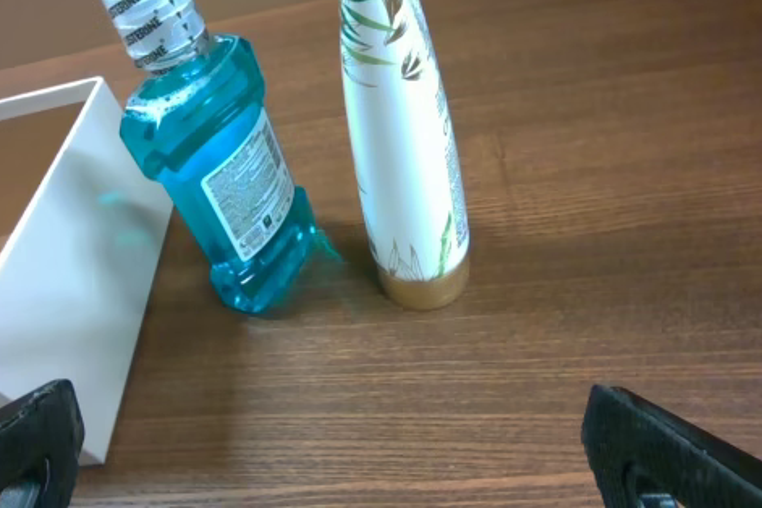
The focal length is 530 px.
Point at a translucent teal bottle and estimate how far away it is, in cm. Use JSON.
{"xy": [198, 136], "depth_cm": 21.6}
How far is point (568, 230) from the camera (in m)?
0.287
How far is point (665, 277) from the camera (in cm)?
25.5
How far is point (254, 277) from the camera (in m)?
0.268
